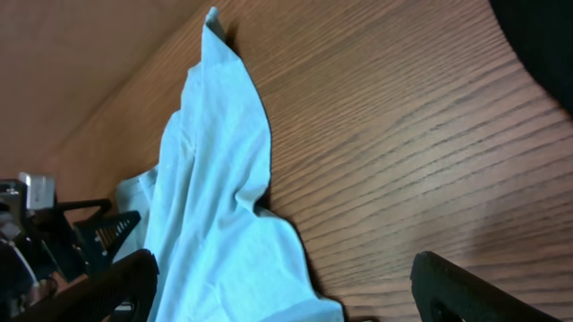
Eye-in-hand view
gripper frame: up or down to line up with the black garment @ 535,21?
up

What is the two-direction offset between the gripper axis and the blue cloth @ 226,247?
left: 65 millimeters, down: 151 millimeters

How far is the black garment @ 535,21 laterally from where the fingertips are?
right: 164 millimeters

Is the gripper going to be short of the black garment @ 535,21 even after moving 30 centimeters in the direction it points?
no

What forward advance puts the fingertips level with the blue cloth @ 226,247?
181 millimeters

